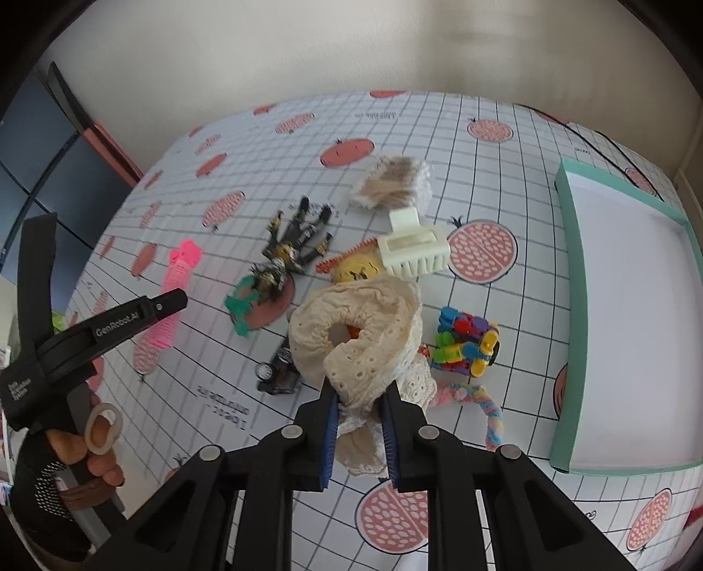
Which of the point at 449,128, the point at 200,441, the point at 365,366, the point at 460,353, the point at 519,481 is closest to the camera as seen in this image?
the point at 519,481

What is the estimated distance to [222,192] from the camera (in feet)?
1.13

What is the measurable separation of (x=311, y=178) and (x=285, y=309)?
0.17 meters

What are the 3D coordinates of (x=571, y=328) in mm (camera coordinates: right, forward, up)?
(157, 149, -18)

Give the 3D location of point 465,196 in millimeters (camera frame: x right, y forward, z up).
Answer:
(103, 225, 102)

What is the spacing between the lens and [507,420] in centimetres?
14.5

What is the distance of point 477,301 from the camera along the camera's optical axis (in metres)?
0.18

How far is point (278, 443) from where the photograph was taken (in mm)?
68

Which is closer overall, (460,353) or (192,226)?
(460,353)

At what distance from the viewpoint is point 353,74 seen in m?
0.39

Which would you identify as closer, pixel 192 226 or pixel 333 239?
pixel 333 239

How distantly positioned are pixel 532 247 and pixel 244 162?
419 millimetres

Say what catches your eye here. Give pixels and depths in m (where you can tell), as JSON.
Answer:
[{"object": "pastel twisted fuzzy cord", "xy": [494, 413]}, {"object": "cream lace scrunchie", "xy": [356, 334]}, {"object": "shallow rectangular tray", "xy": [575, 334], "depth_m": 0.142}, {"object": "small black toy car", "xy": [279, 374], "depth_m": 0.179}, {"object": "yellow crinkly snack packet", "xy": [354, 268], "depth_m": 0.190}, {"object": "gridded tablecloth", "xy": [483, 185], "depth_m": 0.225}]

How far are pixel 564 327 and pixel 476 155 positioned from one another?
8.07 inches

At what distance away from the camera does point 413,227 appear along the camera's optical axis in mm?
200

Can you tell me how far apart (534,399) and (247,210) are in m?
0.35

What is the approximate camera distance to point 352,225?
0.24 meters

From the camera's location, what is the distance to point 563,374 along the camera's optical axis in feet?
0.47
